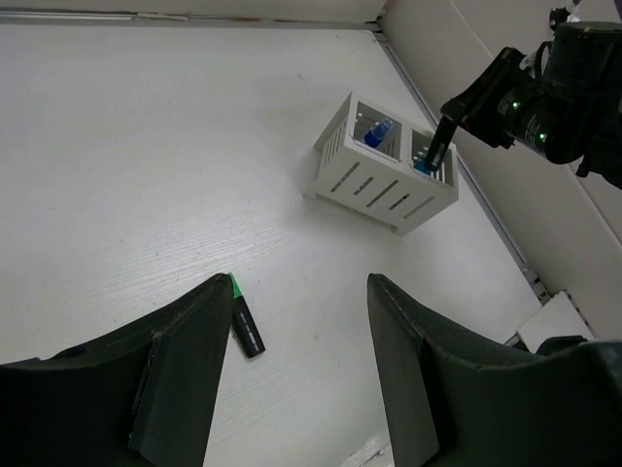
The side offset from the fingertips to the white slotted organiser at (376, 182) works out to 3.7 inches right.
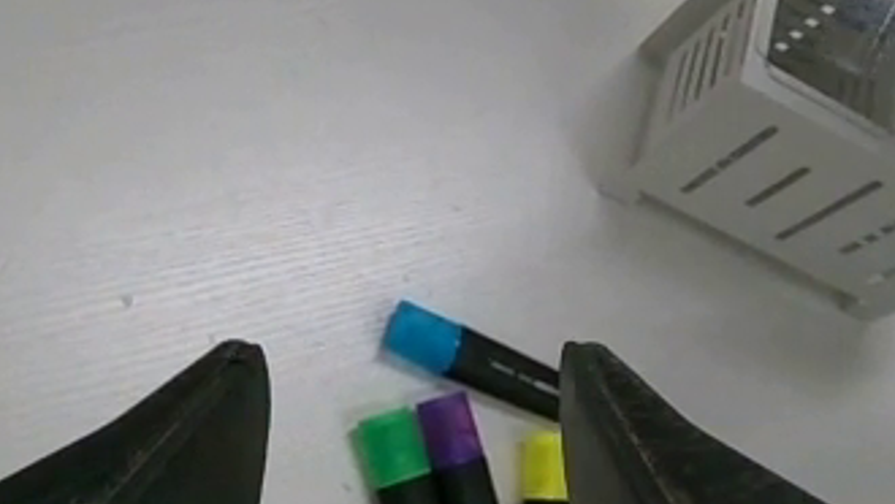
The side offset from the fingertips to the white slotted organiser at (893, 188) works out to 8.7 inches right.
